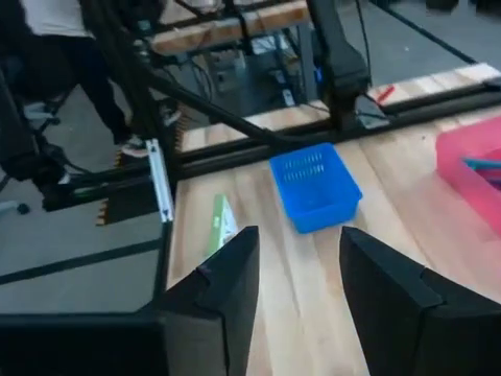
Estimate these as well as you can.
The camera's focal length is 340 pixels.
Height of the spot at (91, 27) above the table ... 31 cm
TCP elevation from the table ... 33 cm
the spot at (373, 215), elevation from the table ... 0 cm
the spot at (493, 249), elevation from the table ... 0 cm
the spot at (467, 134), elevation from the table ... 5 cm
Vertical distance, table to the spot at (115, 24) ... 30 cm
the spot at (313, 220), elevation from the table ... 3 cm
